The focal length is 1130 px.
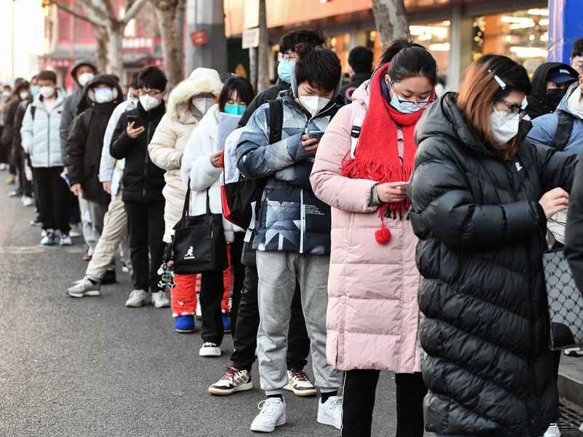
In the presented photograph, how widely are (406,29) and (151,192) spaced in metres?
3.94

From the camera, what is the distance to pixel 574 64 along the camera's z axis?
6.79m

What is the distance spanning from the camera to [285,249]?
553 cm

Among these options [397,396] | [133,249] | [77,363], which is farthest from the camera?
[133,249]

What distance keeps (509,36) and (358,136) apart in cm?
1102

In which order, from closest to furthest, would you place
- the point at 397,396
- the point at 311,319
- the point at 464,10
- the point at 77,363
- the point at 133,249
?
1. the point at 397,396
2. the point at 311,319
3. the point at 77,363
4. the point at 133,249
5. the point at 464,10

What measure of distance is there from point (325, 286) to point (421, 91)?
4.55ft

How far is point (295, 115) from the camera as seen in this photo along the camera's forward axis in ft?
18.6

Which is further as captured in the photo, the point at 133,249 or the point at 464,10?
the point at 464,10

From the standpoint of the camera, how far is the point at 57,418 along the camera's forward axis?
6.04m

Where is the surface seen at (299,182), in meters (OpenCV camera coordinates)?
(0.04, -0.18, 5.54)

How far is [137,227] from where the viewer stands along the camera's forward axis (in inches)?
369

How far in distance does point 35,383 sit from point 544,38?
375 inches

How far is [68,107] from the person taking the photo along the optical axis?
1232cm

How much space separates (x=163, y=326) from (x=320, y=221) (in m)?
3.45

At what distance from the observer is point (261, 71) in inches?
633

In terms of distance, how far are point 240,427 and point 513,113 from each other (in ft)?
9.23

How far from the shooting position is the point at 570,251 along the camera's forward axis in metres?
2.86

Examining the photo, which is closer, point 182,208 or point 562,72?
point 562,72

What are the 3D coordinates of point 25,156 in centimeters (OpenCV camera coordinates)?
(-373, -87, 1585)

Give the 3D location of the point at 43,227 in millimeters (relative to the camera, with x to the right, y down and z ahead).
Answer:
(-3076, 113, 13988)

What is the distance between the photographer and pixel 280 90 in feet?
21.5

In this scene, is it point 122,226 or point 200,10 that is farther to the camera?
point 200,10
